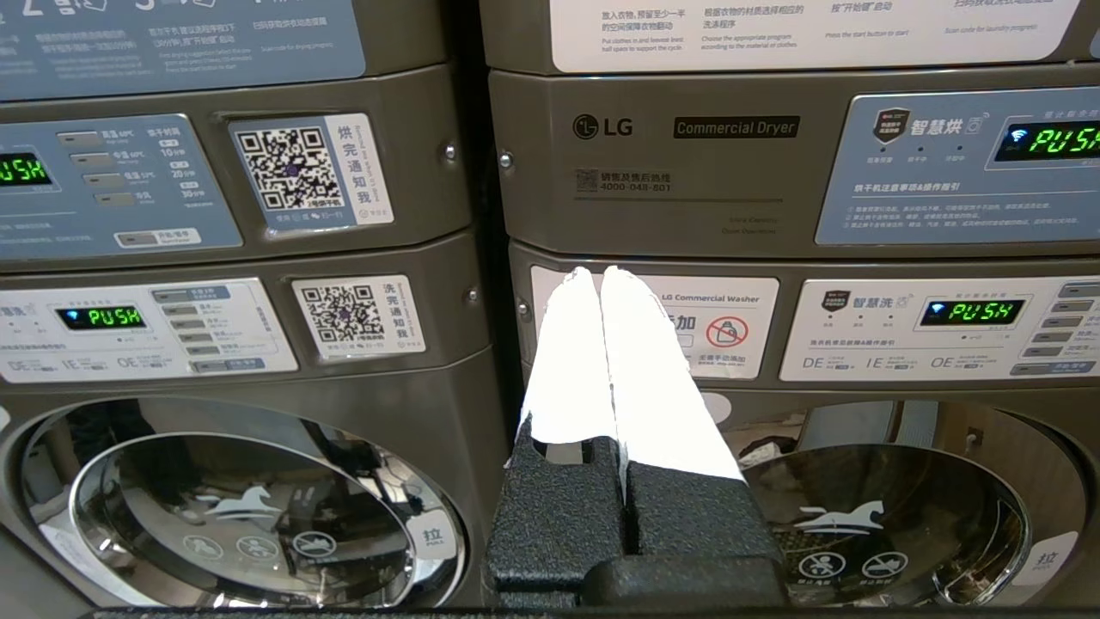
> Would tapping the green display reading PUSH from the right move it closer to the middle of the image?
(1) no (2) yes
1
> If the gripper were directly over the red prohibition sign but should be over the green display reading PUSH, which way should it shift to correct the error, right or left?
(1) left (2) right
1
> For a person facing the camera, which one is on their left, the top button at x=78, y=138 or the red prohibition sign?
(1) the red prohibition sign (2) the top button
1
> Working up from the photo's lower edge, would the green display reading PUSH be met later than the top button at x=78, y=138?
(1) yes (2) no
2
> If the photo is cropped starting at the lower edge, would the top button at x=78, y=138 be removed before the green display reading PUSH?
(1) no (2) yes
1
